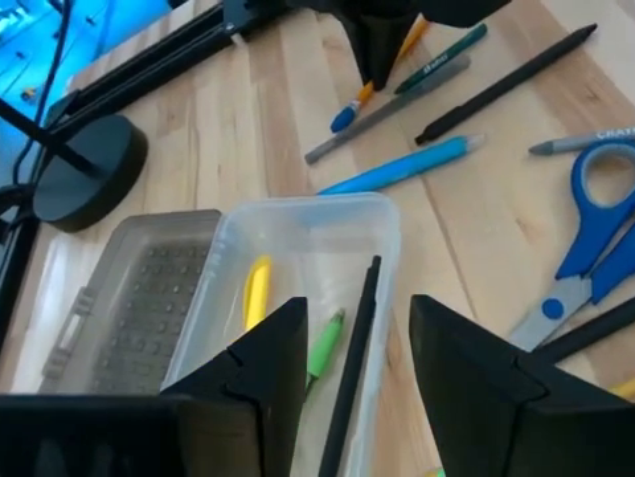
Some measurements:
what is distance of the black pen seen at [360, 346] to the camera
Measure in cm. Estimated at 25.4 cm.
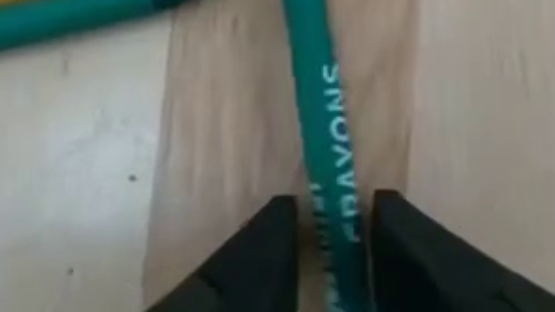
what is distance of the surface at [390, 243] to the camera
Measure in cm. Estimated at 8.9 cm.
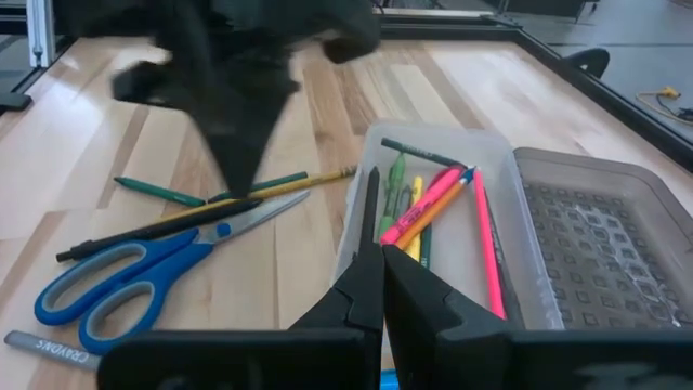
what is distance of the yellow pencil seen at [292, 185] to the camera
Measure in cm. Estimated at 31.3 cm.
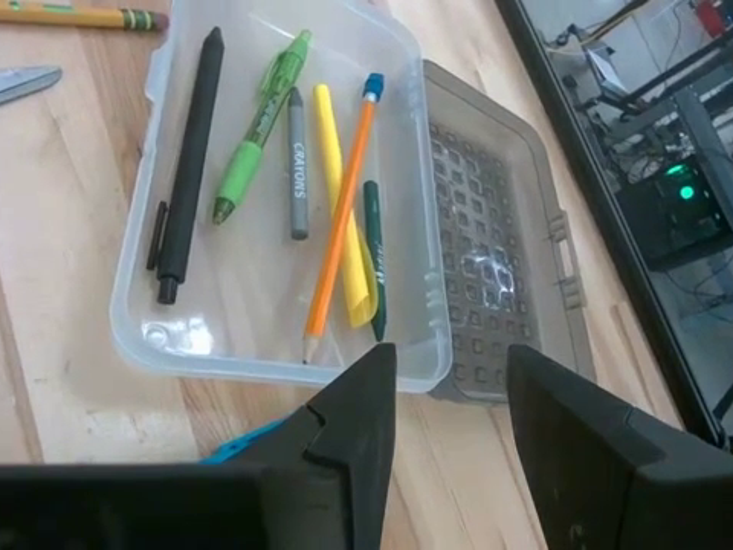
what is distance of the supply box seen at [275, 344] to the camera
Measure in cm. Estimated at 21.2 cm.
